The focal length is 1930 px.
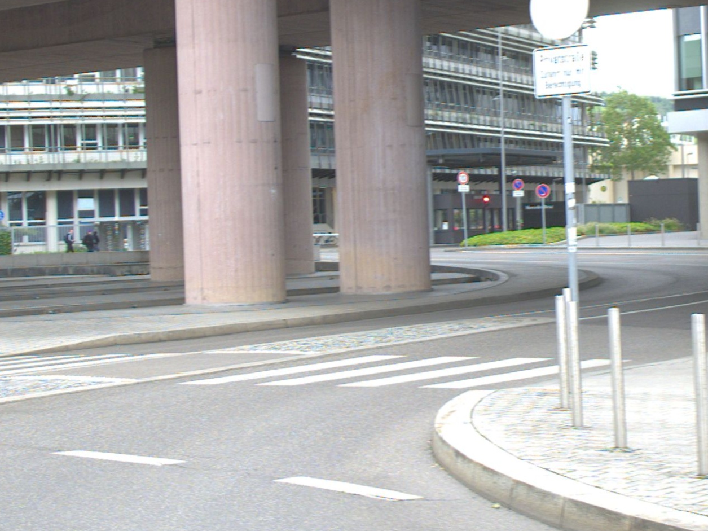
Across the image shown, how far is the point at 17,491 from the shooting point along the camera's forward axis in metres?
13.0

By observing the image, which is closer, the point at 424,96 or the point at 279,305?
the point at 279,305

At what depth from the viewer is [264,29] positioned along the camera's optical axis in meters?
37.8

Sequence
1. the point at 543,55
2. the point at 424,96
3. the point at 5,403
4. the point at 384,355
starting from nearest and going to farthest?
the point at 543,55 → the point at 5,403 → the point at 384,355 → the point at 424,96

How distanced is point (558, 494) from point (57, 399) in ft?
35.3

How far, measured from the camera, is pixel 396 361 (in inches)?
958

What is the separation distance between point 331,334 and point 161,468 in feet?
50.3

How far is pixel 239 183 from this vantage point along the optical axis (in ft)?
124

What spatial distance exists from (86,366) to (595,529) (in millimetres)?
16237

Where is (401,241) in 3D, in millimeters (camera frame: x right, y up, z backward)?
(1024, 517, -41507)

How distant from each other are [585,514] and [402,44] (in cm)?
3187

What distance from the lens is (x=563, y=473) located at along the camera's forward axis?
37.8 feet

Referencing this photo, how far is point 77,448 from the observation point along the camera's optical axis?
1618cm

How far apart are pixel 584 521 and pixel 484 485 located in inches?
75.0

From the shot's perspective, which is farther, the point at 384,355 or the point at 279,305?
the point at 279,305

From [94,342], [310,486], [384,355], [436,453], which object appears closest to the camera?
[310,486]

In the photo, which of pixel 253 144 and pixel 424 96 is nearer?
pixel 253 144

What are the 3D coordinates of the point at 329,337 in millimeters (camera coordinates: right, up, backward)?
(-379, -1085, -29311)

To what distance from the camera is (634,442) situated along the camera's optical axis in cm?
1232

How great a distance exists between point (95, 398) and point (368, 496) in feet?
29.1

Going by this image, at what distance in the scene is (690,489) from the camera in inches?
422

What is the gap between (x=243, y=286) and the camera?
3781 centimetres

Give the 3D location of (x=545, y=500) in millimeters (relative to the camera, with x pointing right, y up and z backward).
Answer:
(1057, -1291, -10669)
